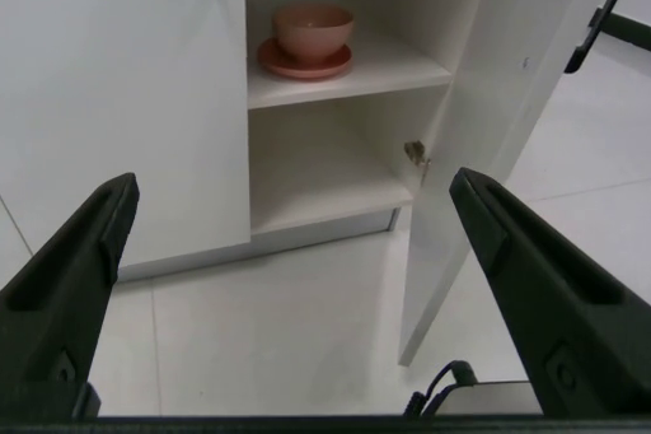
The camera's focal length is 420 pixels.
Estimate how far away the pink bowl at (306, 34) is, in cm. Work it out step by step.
Physical size ≈ 12.3 cm
Opposite edges: (276, 34), (350, 34)
Apparent size = 350 − 276 = 74 px
Depth = focal length × physical size ÷ apparent size = 420 × 12.3 ÷ 74 = 69.8 cm
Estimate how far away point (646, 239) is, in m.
1.01
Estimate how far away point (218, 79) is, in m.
0.59
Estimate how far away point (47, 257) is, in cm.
8.7
